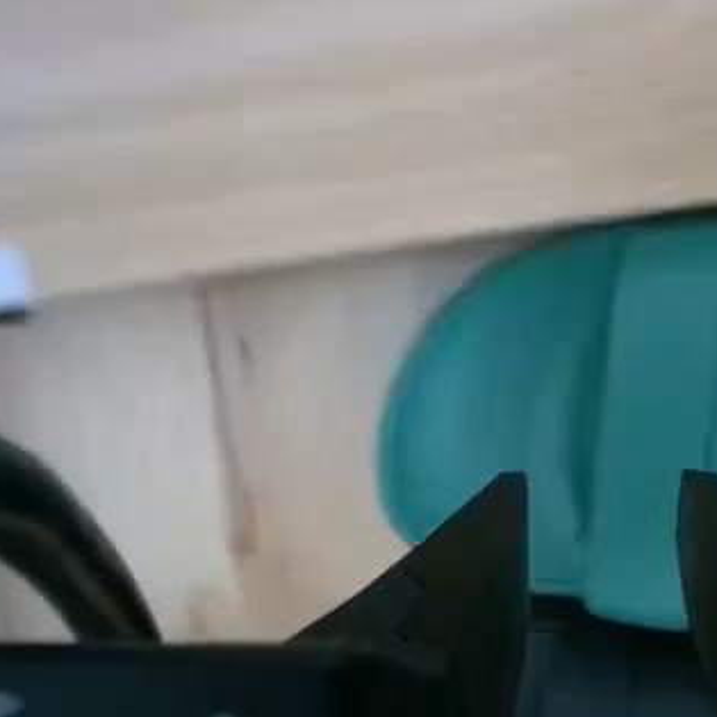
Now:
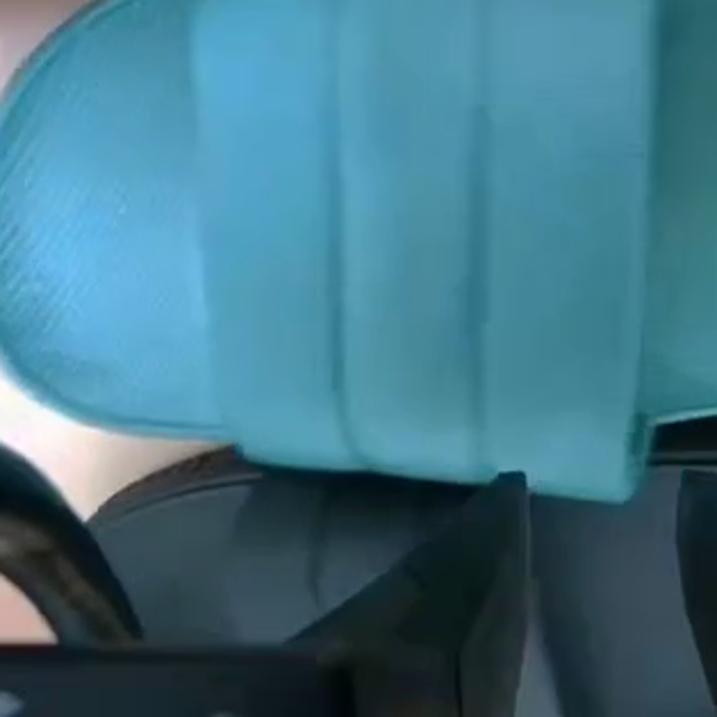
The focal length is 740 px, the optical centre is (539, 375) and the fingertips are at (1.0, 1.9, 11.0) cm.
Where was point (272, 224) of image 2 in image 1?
[658, 430]
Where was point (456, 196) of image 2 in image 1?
out of view
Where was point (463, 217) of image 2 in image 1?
out of view
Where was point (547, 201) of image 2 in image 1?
out of view
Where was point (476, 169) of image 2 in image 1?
out of view
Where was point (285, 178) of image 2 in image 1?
[676, 398]
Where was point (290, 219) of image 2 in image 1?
[674, 429]
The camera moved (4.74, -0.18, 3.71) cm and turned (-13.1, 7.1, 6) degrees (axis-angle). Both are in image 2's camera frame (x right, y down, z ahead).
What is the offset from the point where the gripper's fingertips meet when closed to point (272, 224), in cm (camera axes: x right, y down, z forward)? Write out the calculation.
Same point in image 1: (658, 430)
Lens distortion: small
With the camera's turn undone = (658, 430) rotated by (13.1, -7.1, -6) degrees = (562, 252)
Parallax in x = 562 − 272 = 290 px
Pixels from centre = 562 − 539 = 23 px
Depth = (focal length × move right − pixels from centre × move ahead) / parallax = (740 × 4.74 − 23 × 3.71) / 290 = (3507.6 − 85.33) / 290 = 3422.27 / 290 = 11.8 cm
Right of the camera = (x − centre x) × depth / focal length = (272 − 539) × 11.8 / 740 = -4.3 cm
Down from the camera = (y − centre y) × depth / focal length = (224 − 375) × 11.8 / 740 = -2.4 cm
From the fingertips = (right, down, depth) − fingertips = (-4.3, -2.4, 11.8) − (1.0, 1.9, 11.0) = (-5.3, -4.3, 0.8) cm
Between the fingers? no
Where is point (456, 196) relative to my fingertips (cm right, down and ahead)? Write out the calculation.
Same point in image 1: out of view, so can't triangulate
Depth by eye ≈ 10.8 cm
Right of the camera = (x − centre x) × depth / focal length = (456 − 539) × 10.8 / 740 = -1.2 cm
Down from the camera = (y − centre y) × depth / focal length = (196 − 375) × 10.8 / 740 = -2.6 cm
From the fingertips = (right, down, depth) − fingertips = (-1.2, -2.6, 10.8) − (1.0, 1.9, 11.0) = (-2.2, -4.5, -0.2) cm
Between the fingers? no
